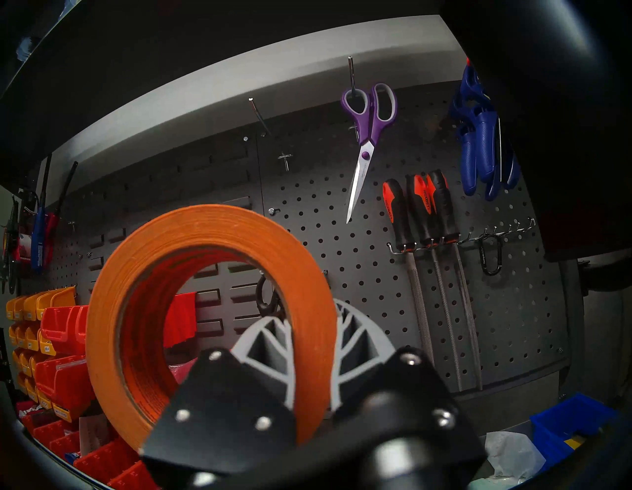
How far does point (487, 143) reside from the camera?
254 mm

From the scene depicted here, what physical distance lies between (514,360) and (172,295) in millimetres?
437

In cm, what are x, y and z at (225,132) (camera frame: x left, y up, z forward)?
(16.8, 21.5, 44.9)

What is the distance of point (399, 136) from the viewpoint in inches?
15.13

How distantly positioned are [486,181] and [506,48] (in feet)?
0.49

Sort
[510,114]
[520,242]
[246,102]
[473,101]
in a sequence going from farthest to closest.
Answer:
[246,102], [520,242], [473,101], [510,114]

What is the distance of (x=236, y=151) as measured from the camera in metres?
0.44

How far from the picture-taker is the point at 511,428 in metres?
0.25

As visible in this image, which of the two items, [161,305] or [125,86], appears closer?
[161,305]

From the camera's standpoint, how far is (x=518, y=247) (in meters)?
0.32

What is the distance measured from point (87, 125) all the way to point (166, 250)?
30.76 inches

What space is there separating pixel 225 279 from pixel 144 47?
48.7 centimetres

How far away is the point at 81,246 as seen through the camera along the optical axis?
484 millimetres

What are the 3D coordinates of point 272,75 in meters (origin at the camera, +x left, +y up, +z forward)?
(0.102, 0.435, 0.585)

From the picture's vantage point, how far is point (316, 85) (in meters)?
0.56

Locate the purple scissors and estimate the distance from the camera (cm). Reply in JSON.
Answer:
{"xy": [368, 136], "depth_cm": 30.0}

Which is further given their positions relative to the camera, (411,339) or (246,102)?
(246,102)

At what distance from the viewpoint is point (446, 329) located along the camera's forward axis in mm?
322
